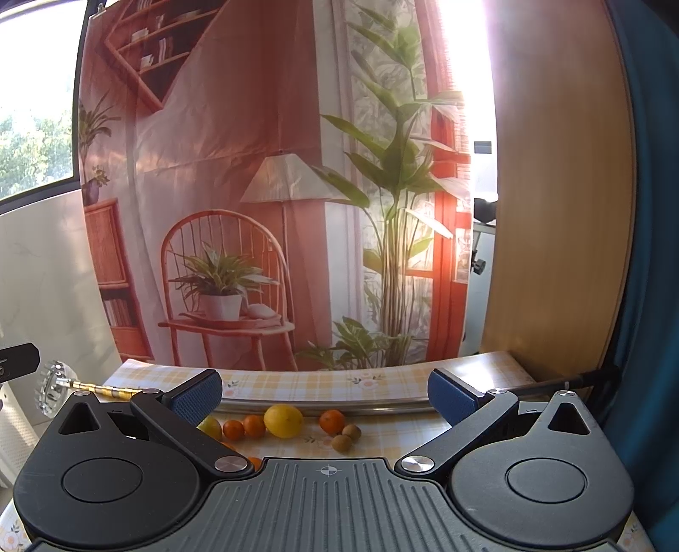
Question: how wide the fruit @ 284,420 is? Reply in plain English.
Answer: Close to 60 mm.

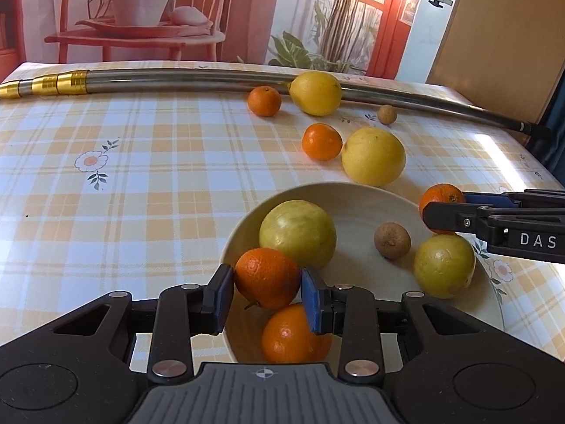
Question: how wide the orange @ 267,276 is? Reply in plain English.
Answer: Close to 30 mm.

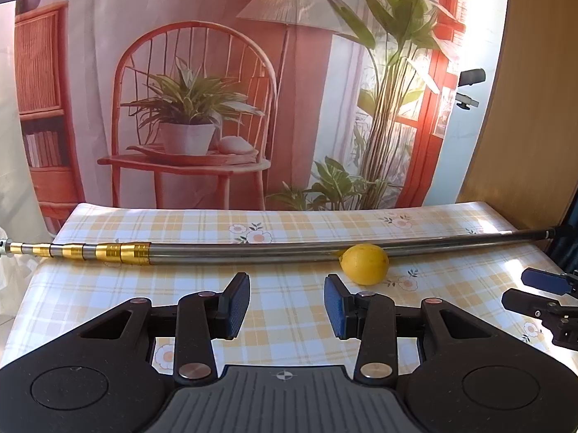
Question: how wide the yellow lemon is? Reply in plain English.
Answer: Close to 57 mm.

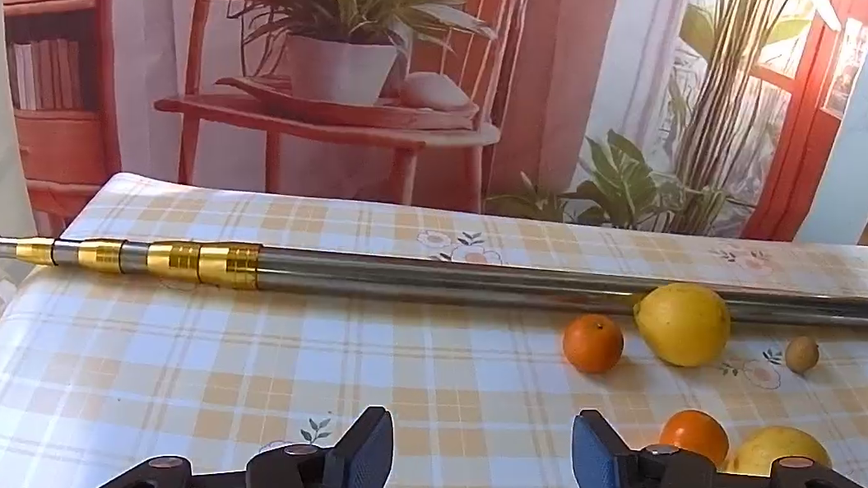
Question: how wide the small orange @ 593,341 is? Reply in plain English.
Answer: Close to 38 mm.

